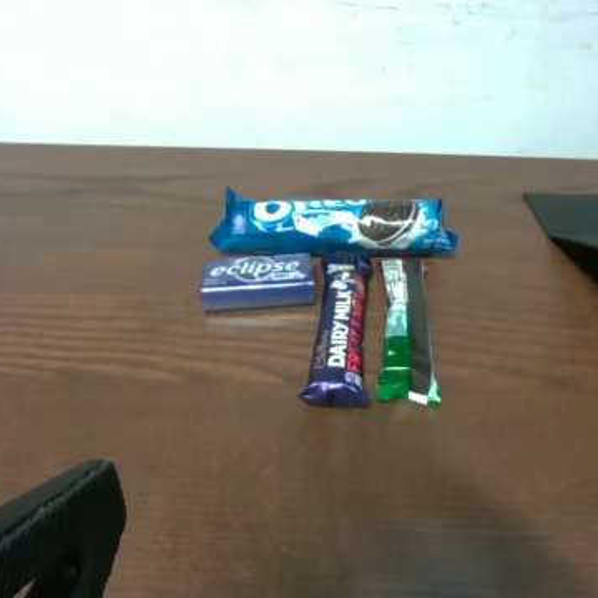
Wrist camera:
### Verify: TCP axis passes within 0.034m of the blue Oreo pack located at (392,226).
No.

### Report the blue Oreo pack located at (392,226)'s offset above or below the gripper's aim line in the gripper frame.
Down 0.058m.

